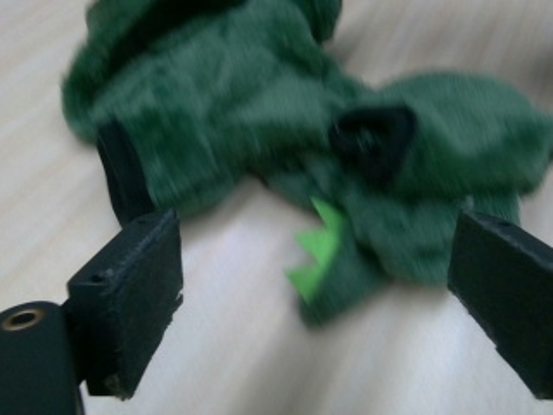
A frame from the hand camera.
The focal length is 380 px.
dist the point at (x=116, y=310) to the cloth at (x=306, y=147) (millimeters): 121
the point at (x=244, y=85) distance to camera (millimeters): 166
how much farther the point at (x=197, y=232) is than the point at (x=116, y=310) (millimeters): 112
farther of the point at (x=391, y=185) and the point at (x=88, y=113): point at (x=88, y=113)
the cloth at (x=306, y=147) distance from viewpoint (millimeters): 171
